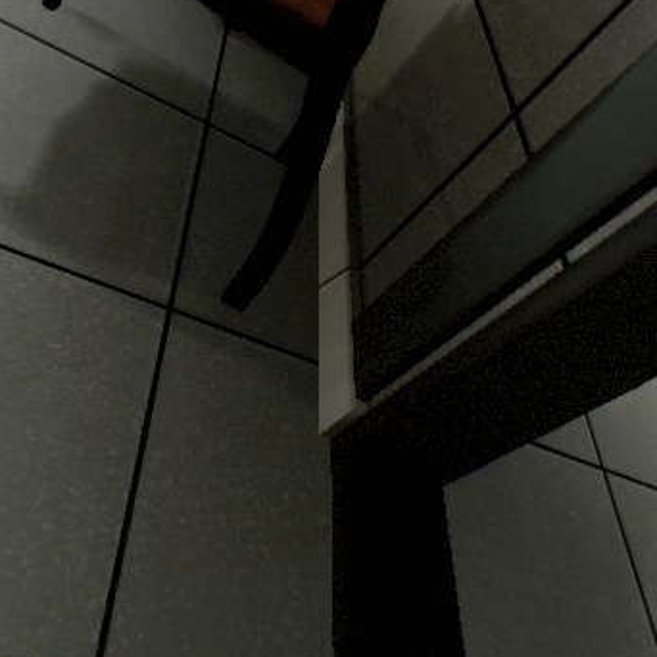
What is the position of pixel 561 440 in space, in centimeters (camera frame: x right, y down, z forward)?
(49, 24, 135)

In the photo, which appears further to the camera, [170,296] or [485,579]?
[485,579]

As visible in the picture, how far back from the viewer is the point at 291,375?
1015 mm

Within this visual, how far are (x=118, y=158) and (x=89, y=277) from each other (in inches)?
10.9

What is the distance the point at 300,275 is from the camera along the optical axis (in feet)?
3.81

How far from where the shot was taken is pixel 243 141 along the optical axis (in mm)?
1289

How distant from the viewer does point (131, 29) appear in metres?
1.28

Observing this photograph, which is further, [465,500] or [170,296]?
[465,500]

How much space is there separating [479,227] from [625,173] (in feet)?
0.67

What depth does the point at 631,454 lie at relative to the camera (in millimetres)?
1481

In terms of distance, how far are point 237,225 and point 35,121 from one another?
0.38 metres

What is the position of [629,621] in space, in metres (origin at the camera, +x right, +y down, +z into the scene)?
(0.54, 0.52, 1.16)

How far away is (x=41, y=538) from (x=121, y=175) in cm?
62

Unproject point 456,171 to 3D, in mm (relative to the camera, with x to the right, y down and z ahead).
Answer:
(189, -238, 937)

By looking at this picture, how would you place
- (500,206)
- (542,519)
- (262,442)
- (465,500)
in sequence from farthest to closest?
(542,519)
(465,500)
(262,442)
(500,206)

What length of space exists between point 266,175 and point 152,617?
87 cm

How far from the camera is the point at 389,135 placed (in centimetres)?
119

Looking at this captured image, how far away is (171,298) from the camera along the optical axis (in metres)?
0.96

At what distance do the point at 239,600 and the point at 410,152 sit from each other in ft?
2.51

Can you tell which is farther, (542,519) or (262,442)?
(542,519)

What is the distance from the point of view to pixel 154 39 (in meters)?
1.31

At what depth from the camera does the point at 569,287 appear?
0.67m

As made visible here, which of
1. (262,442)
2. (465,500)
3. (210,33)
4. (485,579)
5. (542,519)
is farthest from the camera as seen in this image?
(210,33)
